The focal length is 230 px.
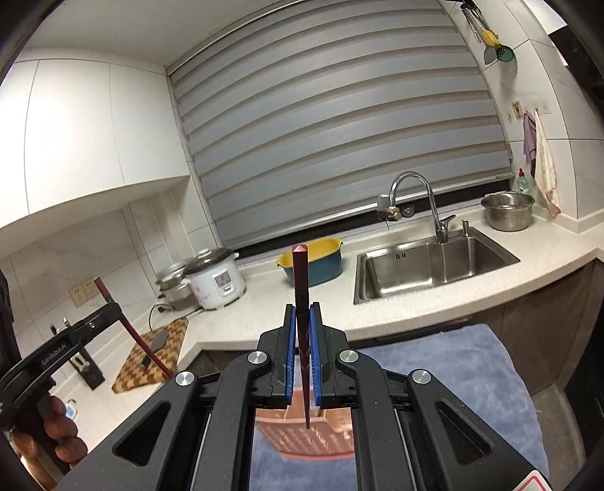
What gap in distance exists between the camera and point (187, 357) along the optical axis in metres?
0.682

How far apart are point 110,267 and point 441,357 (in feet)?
4.712

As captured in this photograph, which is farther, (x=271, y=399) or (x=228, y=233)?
(x=228, y=233)

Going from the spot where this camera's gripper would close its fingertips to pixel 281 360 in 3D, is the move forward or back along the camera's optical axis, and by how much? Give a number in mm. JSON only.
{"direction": "back", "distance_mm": 51}

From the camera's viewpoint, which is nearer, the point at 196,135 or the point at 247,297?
the point at 247,297

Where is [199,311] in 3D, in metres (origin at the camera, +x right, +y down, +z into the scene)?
(-0.500, 0.273, 1.021)

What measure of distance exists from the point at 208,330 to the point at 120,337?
0.604 m

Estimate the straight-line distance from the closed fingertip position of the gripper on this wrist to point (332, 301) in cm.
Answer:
62.7

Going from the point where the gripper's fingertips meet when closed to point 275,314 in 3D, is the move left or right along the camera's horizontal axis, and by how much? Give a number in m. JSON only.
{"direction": "left", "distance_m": 0.096}

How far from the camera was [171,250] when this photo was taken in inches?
48.88

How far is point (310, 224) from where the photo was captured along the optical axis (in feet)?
3.782

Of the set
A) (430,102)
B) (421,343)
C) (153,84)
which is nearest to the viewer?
(421,343)

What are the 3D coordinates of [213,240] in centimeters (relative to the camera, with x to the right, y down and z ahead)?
(-52.0, -7.8, 127.8)

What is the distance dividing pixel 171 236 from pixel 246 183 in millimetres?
546

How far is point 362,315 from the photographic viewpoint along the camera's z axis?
0.604m

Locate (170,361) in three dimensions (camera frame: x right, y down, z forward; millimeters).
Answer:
(-427, 346, 607)

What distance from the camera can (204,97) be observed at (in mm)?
1020

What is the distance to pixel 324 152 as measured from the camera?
3.331ft

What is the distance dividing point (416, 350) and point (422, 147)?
88.1 centimetres

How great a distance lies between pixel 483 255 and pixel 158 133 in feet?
5.323

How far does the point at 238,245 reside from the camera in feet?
4.238

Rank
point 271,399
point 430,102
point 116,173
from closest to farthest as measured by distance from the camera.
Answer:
1. point 271,399
2. point 116,173
3. point 430,102

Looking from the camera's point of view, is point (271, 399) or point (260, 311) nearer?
point (271, 399)

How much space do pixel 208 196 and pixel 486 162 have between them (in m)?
1.502

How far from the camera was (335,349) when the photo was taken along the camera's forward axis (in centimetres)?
8.4

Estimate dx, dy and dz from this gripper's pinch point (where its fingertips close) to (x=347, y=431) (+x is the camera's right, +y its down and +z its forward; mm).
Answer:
(60, 214, 127)

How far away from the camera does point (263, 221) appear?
1.205m
